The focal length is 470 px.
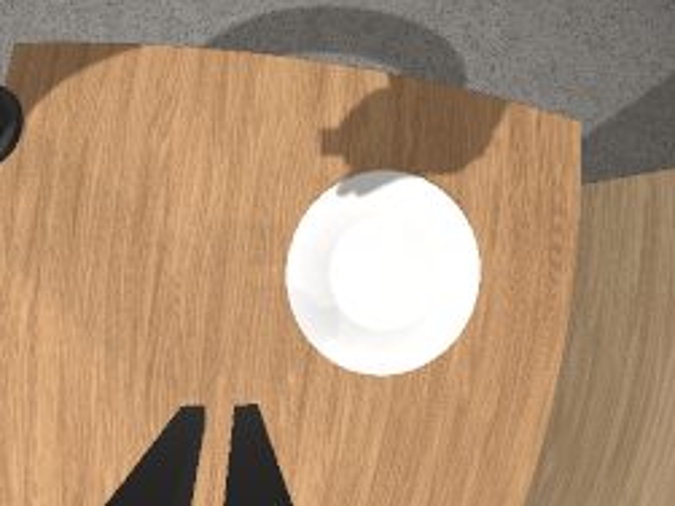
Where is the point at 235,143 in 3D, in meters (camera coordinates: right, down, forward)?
(-0.093, -0.101, 0.419)

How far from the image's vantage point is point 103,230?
0.397 metres

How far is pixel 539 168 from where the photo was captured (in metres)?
0.481

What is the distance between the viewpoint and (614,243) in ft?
2.507

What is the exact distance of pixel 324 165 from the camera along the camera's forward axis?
0.435 meters

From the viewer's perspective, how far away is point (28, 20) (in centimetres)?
102.1

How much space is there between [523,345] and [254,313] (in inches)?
11.36

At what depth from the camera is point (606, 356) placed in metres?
0.745

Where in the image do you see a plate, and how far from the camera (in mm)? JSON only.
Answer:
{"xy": [383, 273], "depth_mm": 444}

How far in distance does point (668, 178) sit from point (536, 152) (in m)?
0.362

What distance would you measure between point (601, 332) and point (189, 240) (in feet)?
2.415

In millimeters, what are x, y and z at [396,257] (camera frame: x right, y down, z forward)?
(56, 4, 446)

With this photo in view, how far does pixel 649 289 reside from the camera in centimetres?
66.5

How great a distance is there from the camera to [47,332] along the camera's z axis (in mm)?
387
